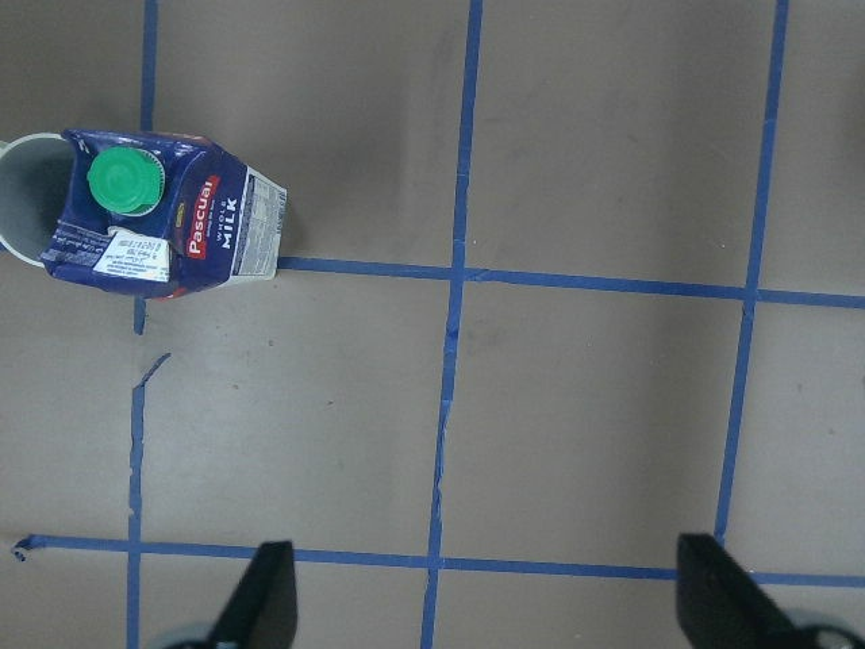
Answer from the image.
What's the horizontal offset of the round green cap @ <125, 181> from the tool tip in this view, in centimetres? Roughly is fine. Compared with the fingertips, the round green cap @ <125, 181> sits off to the side by 16 centimetres left.
